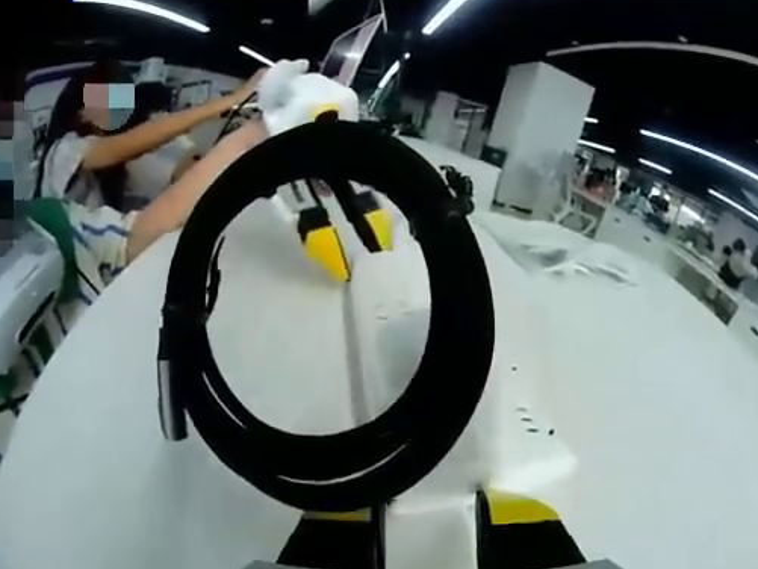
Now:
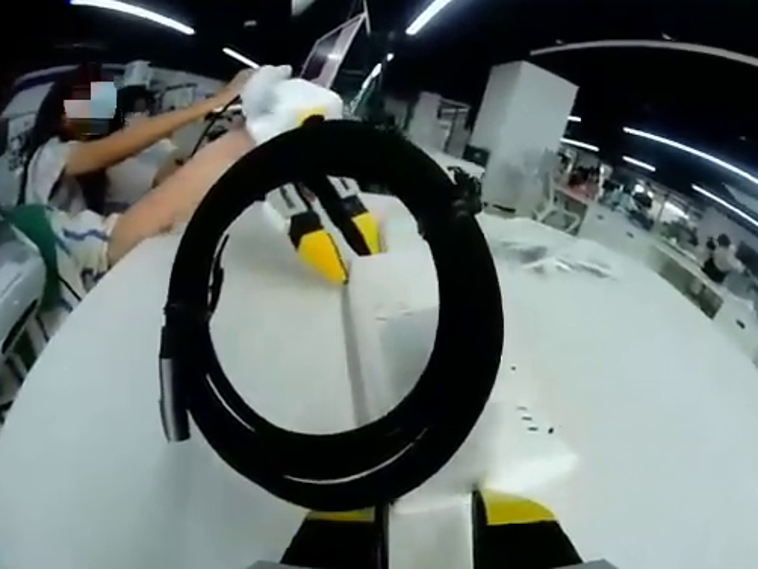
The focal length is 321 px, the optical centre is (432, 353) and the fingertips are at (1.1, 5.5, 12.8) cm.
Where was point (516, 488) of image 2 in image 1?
[521, 488]
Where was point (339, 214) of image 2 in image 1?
[352, 210]
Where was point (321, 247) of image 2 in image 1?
[326, 244]
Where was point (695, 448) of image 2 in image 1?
[704, 453]
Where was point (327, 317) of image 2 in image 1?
[330, 315]
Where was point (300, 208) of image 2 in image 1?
[309, 203]
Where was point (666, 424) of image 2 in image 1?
[677, 429]
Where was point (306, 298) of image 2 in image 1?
[310, 296]
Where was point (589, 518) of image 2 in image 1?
[593, 518]
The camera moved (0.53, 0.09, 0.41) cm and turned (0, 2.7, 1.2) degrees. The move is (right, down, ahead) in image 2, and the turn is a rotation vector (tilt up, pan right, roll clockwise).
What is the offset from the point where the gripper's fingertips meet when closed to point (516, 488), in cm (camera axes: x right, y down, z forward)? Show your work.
In image 1: (521, 488)
Lens distortion: too large to triangulate
Estimated depth ≈ 14.1 cm
Right of the camera ≈ 4.0 cm
Down from the camera ≈ 6.5 cm
Offset = (right, down, depth) − fingertips = (4.0, 6.5, 14.1) − (1.1, 5.5, 12.8) = (2.9, 1.0, 1.3) cm
If I closed now, would that point be between the fingertips? maybe
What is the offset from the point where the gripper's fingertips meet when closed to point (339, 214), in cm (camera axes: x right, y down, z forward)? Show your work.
In image 1: (352, 210)
Lens distortion: too large to triangulate
Estimated depth ≈ 26.0 cm
Right of the camera ≈ -8.3 cm
Down from the camera ≈ -12.5 cm
Offset = (right, down, depth) − fingertips = (-8.3, -12.5, 26.0) − (1.1, 5.5, 12.8) = (-9.4, -18.0, 13.2) cm
If I closed now, would that point be between the fingertips? no
